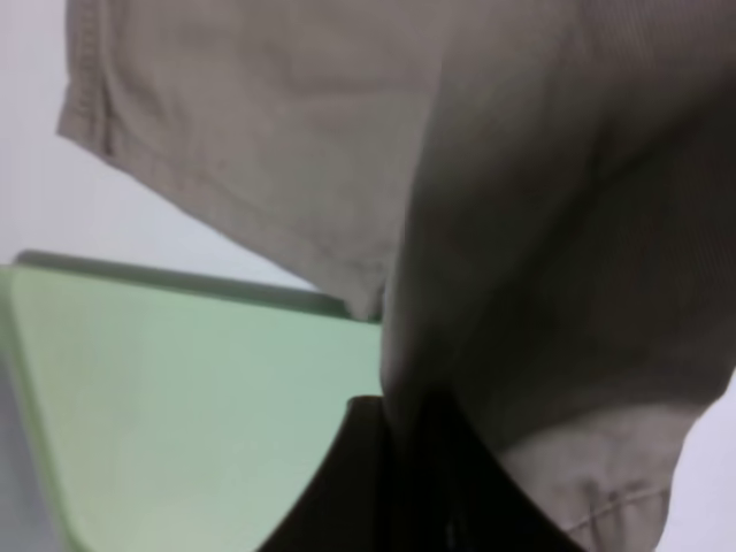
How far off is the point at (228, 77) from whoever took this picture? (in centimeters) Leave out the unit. 35.8
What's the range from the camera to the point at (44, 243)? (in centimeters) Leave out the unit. 49.3
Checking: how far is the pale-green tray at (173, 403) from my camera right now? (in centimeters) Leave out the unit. 48.1
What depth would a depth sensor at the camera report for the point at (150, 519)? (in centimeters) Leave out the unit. 54.2
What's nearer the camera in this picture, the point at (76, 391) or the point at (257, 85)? point at (257, 85)
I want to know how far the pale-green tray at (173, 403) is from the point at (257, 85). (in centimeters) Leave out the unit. 23.7
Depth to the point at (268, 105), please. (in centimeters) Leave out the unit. 35.1
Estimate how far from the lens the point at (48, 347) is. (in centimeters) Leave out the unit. 53.3
